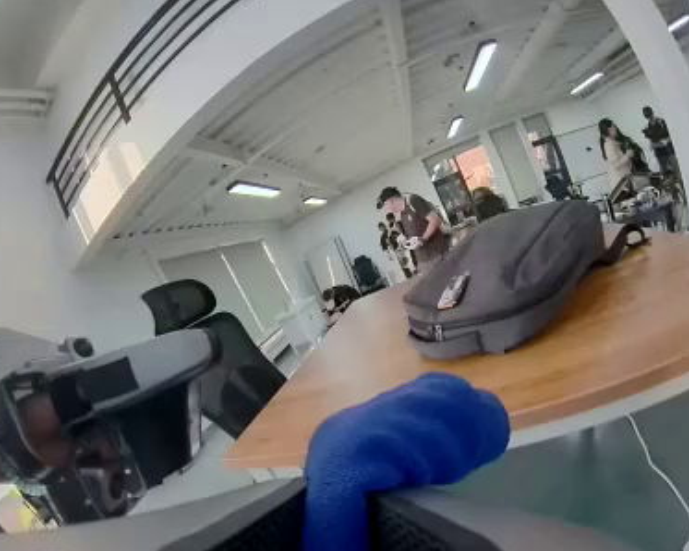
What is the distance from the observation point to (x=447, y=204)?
5646 mm

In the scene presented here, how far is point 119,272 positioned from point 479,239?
13.616ft

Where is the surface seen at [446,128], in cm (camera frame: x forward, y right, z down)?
(514.5, 191.7, -285.5)

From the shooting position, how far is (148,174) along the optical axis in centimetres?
217.5

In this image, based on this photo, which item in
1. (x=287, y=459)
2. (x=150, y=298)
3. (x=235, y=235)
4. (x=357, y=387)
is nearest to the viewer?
(x=287, y=459)

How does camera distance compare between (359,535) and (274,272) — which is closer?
(359,535)

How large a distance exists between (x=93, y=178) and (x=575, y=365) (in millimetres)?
3540

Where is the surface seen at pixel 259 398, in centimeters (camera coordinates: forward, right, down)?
(94.7, -32.2, 45.4)

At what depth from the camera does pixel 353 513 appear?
70mm

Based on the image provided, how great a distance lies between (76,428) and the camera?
108mm

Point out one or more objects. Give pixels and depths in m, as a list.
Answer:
- cloth (374, 487): 0.075 m

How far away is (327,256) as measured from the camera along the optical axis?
6058 mm

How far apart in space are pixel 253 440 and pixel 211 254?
5.264 m

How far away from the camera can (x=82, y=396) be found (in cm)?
10.6

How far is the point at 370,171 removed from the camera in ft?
19.146

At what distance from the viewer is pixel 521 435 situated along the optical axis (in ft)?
0.826

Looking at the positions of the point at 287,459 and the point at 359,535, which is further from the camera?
the point at 287,459

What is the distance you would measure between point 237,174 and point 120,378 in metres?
3.943
